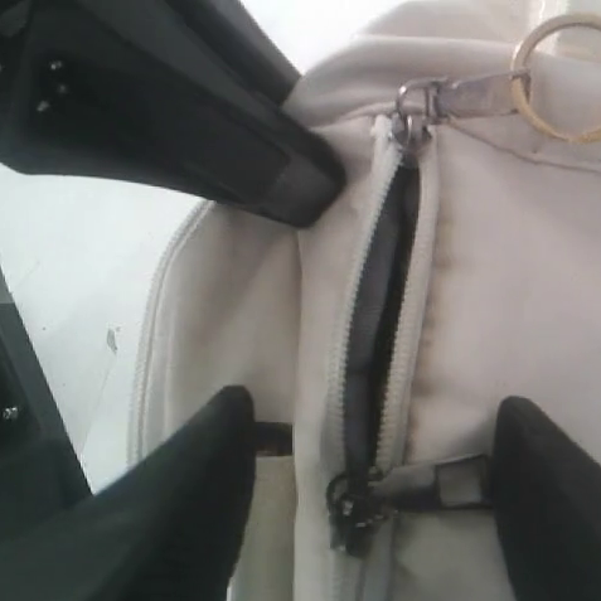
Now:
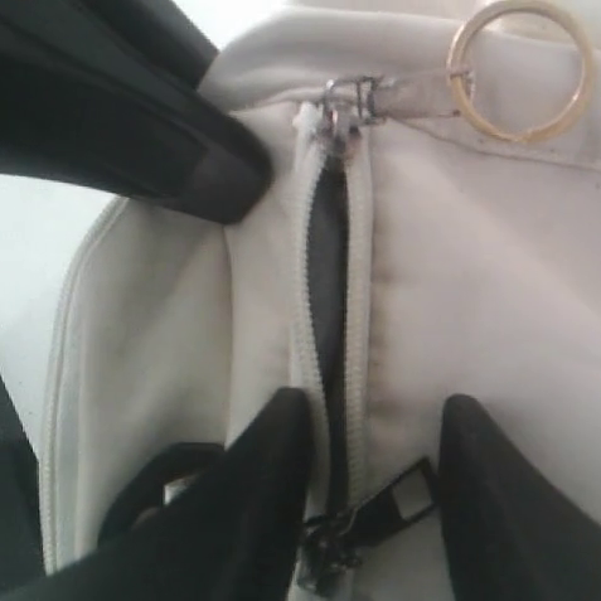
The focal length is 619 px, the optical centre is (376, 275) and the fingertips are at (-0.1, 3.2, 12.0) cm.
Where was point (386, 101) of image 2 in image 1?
[451, 101]
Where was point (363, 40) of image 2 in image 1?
[434, 62]
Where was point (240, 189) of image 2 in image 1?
[315, 195]
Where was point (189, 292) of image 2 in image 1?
[262, 289]
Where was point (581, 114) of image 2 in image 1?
out of view
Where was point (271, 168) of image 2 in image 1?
[345, 176]
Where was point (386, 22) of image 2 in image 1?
[450, 46]
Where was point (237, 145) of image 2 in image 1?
[316, 156]
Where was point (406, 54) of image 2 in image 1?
[469, 68]
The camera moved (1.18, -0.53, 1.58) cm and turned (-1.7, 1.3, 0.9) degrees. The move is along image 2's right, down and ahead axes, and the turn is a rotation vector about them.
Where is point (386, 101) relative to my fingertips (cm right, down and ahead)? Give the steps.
Same point in image 1: (451, 101)
Lens distortion: small
Corrected for the turn = (451, 101) rotated by (1.7, -1.3, -0.9) degrees = (434, 80)
Parallax in x = 434 - 386 = 48 px
Pixels from centre = 434 - 376 = 58 px
Depth = (focal length * move right - pixels from centre * move ahead) / parallax = (619 * 1.18 - 58 * 1.58) / 48 = (730.42 - 91.64) / 48 = 638.78 / 48 = 13.3 cm
Right of the camera = (x - centre x) * depth / focal length = (386 - 376) * 13.3 / 619 = 0.2 cm
Down from the camera = (y - centre y) * depth / focal length = (101 - 275) * 13.3 / 619 = -3.7 cm
Offset = (right, down, depth) - fingertips = (0.2, -3.7, 13.3) - (-0.1, 3.2, 12.0) = (0.3, -6.9, 1.3) cm
Between the fingers? no
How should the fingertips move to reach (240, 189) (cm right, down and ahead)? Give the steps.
Same point in image 1: (315, 195)
Lens distortion: small
Corrected for the turn = (315, 195) rotated by (1.7, -1.3, -0.9) degrees = (299, 177)
Parallax in x = 299 - 240 = 59 px
Pixels from centre = 299 - 376 = -77 px
Depth = (focal length * move right - pixels from centre * move ahead) / parallax = (619 * 1.18 - (-77) * 1.58) / 59 = (730.42 - (-121.66)) / 59 = 852.08 / 59 = 14.4 cm
Right of the camera = (x - centre x) * depth / focal length = (240 - 376) * 14.4 / 619 = -3.2 cm
Down from the camera = (y - centre y) * depth / focal length = (189 - 275) * 14.4 / 619 = -2.0 cm
Offset = (right, down, depth) - fingertips = (-3.2, -2.0, 14.4) - (-0.1, 3.2, 12.0) = (-3.1, -5.2, 2.4) cm
Between the fingers? no
